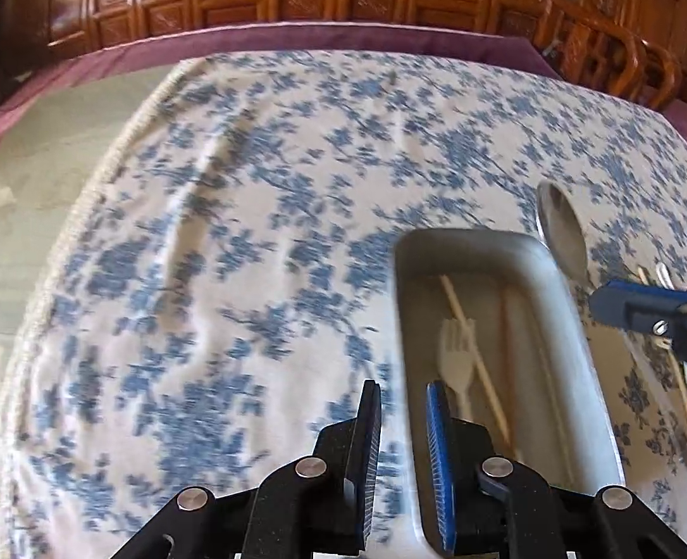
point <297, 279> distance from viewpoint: 300 mm
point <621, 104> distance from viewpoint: 576 mm
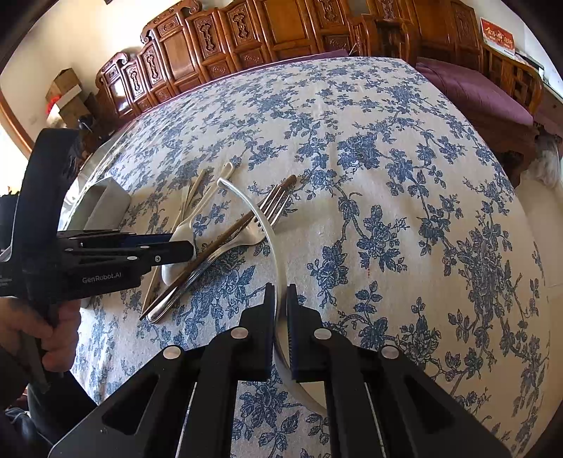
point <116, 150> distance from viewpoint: 522 mm
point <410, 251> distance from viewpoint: 144 mm
